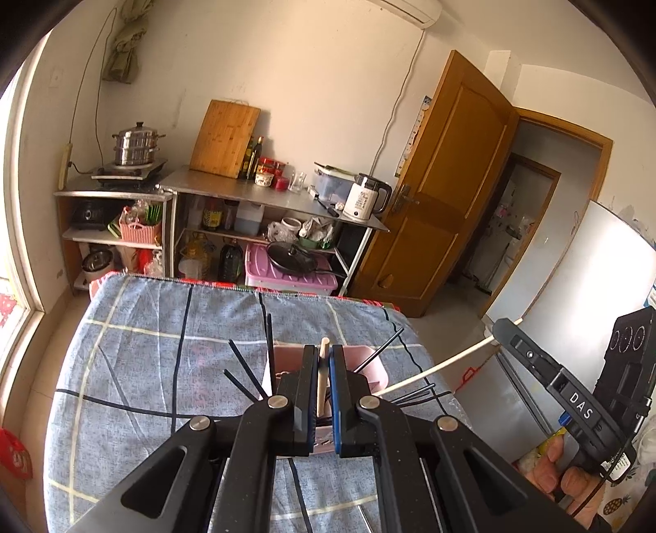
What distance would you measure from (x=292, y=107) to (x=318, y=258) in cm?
97.7

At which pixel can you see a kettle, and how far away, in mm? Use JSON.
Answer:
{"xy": [364, 197], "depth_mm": 1200}

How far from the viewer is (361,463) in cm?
31.4

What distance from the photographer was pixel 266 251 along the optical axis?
1468 mm

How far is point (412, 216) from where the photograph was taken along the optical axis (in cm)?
145.1

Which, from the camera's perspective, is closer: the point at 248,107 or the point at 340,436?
the point at 340,436

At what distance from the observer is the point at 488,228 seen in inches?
113.42

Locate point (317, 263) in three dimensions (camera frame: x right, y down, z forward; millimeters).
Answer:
(-46, -144, 1559)

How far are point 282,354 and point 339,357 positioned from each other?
0.643 feet

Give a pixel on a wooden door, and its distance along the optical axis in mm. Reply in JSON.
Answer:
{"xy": [446, 180], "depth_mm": 1342}

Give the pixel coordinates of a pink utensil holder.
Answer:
(369, 362)

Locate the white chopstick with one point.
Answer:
[443, 364]

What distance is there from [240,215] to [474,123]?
157.5cm

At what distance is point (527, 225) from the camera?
2.829 m

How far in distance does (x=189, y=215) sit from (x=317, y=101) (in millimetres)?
1012

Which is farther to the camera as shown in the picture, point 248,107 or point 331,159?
point 331,159

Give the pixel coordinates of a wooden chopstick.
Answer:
(322, 381)

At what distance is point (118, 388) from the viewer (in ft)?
0.857

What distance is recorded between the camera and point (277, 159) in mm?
1377

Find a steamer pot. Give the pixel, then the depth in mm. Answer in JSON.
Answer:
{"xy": [135, 143], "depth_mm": 804}

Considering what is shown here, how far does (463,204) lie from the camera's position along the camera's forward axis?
149.2 centimetres

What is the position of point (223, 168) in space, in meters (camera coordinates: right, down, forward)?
(-0.582, -0.678, 1.246)

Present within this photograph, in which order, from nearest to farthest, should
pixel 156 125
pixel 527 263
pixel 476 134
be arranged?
pixel 156 125, pixel 476 134, pixel 527 263
